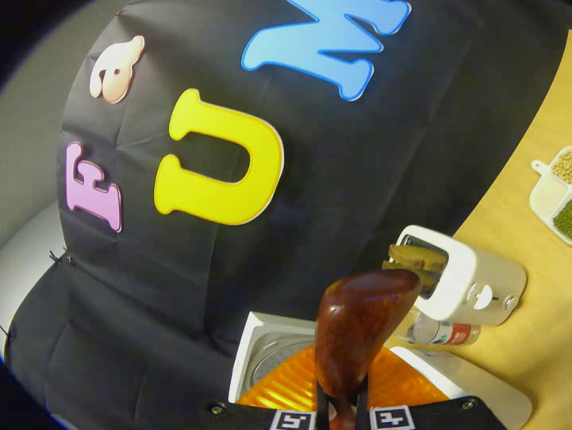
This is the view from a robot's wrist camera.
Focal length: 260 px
**what depth is the point at x=319, y=169 at
(Unit: mm)**
About 539 mm from the camera.

**Can you see whether the point at x=483, y=124 or the point at x=339, y=377 is farther from the camera?**
The point at x=483, y=124 is farther.

**Estimate how far from the lens the point at x=332, y=348 is. (Unit: mm)**
It's roughly 71 mm from the lens.

**From this vantage point, how far off is the point at x=441, y=132? (Unit: mm)**
About 451 mm.

**Guess how far the point at x=236, y=108 is from the lens. (Unit: mm)**
Roughly 513 mm.

**The point at x=339, y=377 and the point at x=483, y=124: distance? (Unit: mm)**
Estimated: 617 mm.

**Give me the depth of the point at x=255, y=75. (Unit: mm)**
Looks like 478 mm.

